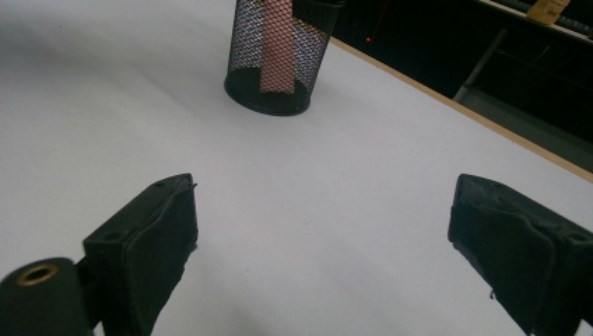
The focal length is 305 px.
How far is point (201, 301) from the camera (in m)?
0.13
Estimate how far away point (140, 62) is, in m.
0.27
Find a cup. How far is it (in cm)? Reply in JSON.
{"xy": [279, 56], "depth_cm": 23.6}
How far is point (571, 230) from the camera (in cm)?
6.2
